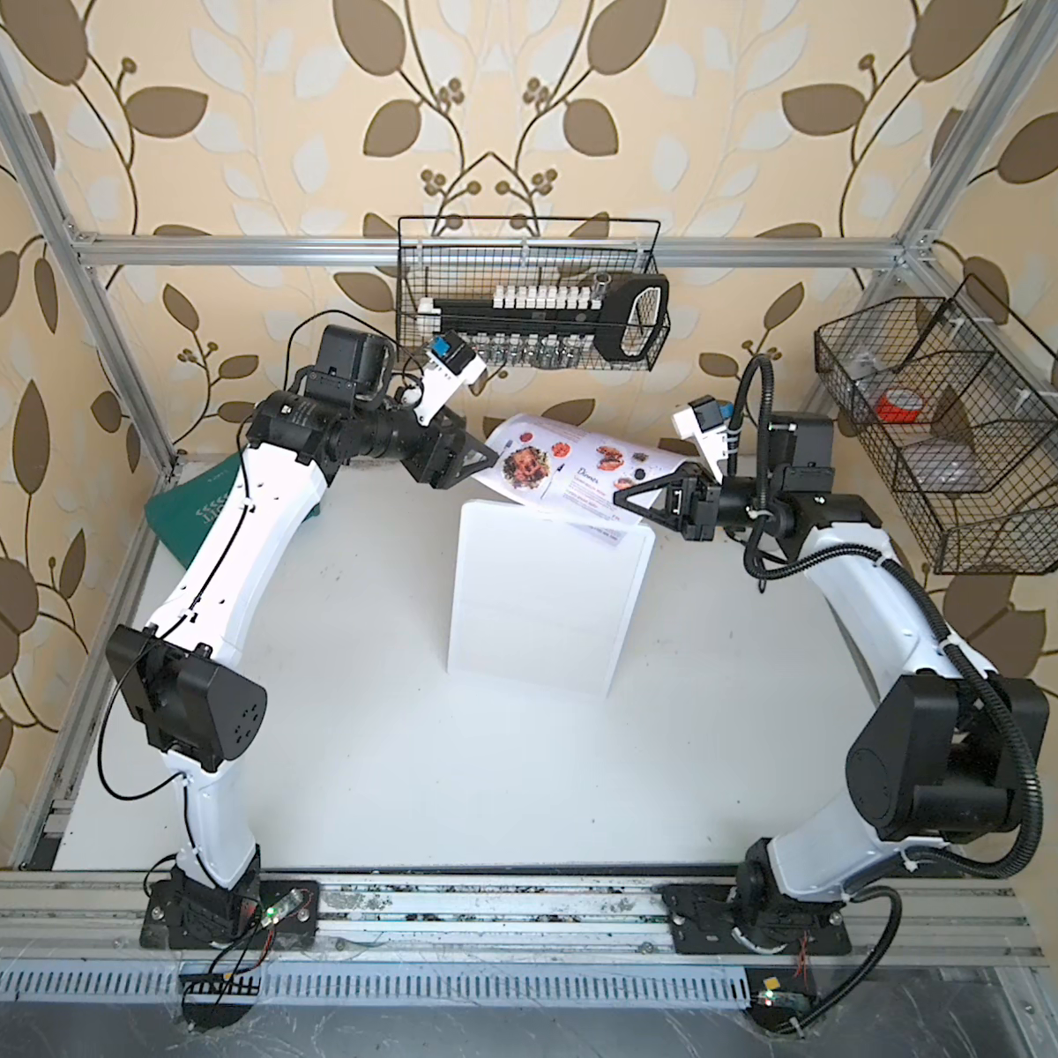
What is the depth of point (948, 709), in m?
0.443
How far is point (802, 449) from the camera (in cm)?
65.7
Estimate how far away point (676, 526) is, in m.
0.718
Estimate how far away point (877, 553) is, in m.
0.549
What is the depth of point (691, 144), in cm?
84.1
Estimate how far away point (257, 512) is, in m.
0.520
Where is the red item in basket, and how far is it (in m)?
(894, 405), 0.820 m
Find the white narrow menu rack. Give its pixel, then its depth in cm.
(515, 575), 78.1 cm
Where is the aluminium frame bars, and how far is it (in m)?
(912, 250), 0.905 m
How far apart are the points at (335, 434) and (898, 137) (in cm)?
84.5
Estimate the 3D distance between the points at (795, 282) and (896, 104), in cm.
23.8
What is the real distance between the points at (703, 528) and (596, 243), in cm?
46.6
